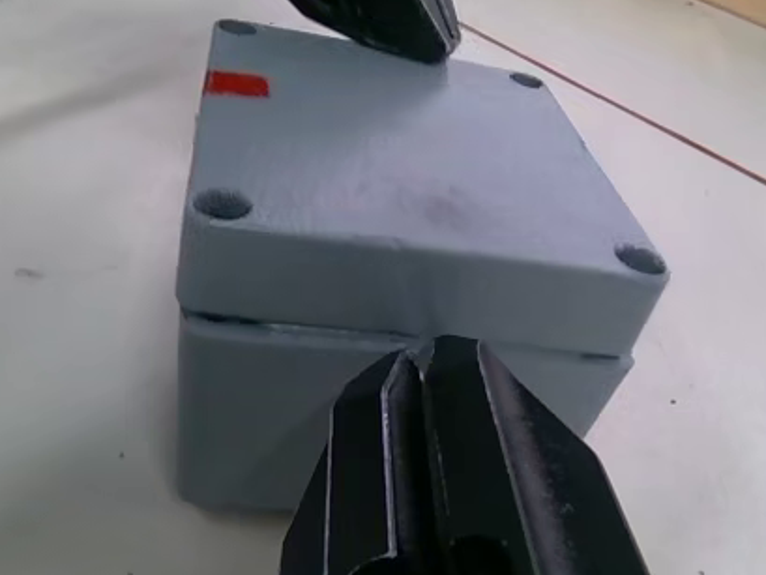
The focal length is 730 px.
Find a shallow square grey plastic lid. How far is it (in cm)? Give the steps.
Pixel: (379, 193)
Endpoints: (193, 163), (643, 232)
Size in the image = √((643 − 193)² + (232 − 163)²) = 455 px
Real size ≈ 6.6 cm
Distance = focal length × real size / size in the image = 730 × 6.6 / 455 = 10.6 cm
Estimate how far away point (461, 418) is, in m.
0.08
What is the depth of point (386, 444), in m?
0.08
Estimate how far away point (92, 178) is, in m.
0.17
